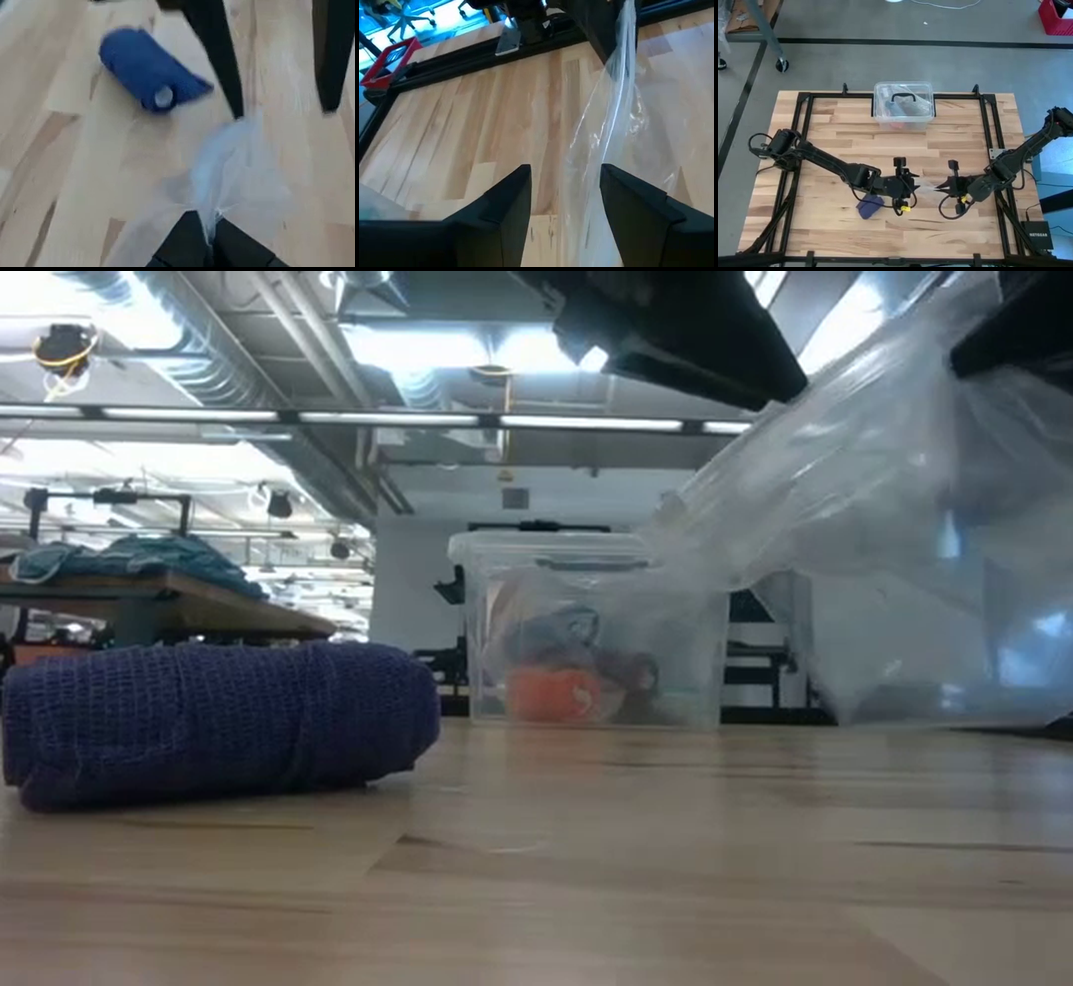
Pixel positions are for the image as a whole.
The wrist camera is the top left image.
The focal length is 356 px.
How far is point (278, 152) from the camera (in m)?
0.340
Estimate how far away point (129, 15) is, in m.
0.445
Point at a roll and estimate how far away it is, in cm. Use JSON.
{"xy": [148, 71], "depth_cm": 32.4}
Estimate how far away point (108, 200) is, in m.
0.287
